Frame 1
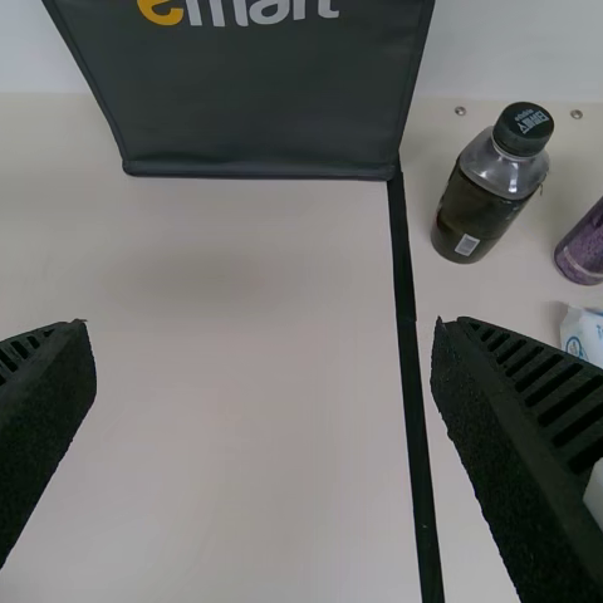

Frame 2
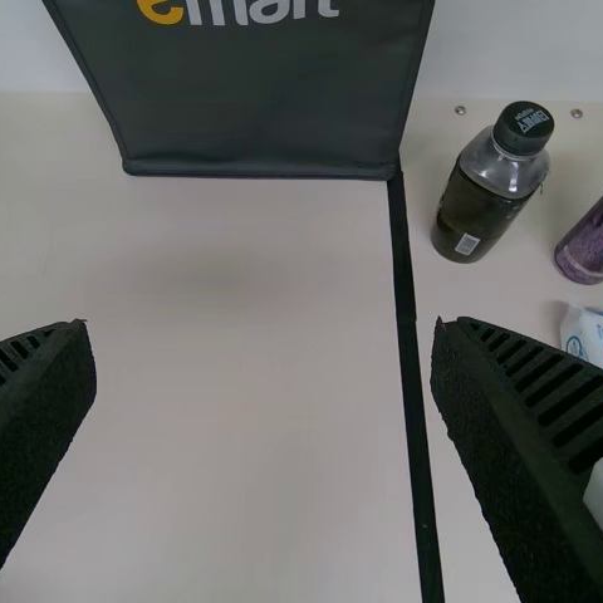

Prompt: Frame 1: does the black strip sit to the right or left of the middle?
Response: Right.

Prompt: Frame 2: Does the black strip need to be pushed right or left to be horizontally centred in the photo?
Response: Left.

